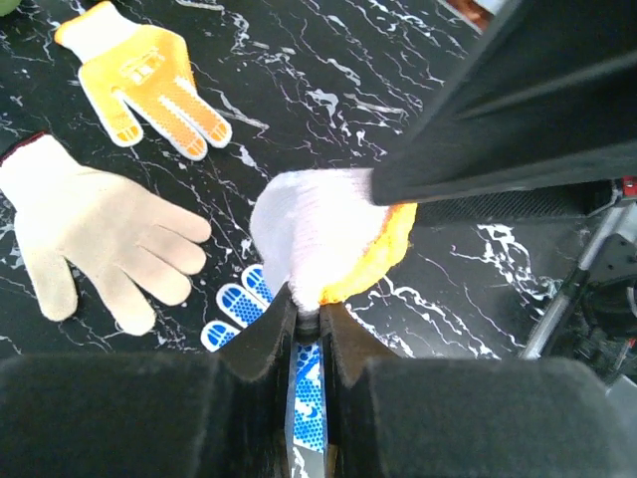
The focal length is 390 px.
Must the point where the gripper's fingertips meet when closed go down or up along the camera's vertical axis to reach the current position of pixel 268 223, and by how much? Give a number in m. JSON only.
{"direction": "up", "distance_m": 0.027}

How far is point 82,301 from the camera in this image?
13.90 inches

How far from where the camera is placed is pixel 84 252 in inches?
14.22

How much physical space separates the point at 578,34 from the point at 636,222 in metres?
0.523

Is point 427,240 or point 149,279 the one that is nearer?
point 149,279

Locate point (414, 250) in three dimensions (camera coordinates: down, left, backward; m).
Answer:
(0.009, -0.113, -0.425)

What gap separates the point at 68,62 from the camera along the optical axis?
428 millimetres

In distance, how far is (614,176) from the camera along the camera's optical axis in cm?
10.4

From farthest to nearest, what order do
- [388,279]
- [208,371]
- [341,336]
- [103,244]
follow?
[388,279]
[103,244]
[341,336]
[208,371]

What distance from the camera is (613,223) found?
48.5cm

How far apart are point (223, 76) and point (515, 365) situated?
485 mm

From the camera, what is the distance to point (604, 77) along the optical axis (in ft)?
0.318

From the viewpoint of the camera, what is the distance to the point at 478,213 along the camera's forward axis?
0.626 ft

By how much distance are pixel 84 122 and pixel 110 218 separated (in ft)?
0.387

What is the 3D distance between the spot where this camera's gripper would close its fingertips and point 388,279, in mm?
273

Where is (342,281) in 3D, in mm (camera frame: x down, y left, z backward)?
(12, -10, -121)

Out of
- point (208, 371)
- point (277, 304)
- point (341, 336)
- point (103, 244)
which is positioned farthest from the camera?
point (103, 244)

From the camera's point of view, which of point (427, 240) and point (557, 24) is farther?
point (427, 240)

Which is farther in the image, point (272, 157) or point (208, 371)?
point (272, 157)

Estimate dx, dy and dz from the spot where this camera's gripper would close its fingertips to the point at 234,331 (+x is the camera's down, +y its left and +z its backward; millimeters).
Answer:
(64, 71, -215)

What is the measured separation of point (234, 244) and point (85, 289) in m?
0.142

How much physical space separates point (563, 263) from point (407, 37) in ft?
1.156

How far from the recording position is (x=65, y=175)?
1.218 ft

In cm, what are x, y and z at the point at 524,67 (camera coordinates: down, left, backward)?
(-4.9, -6.0, -10.8)

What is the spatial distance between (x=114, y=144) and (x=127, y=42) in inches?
5.08

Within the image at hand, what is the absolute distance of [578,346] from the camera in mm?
414

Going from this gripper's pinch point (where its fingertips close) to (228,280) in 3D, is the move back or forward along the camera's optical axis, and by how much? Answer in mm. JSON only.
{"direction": "forward", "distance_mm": 232}
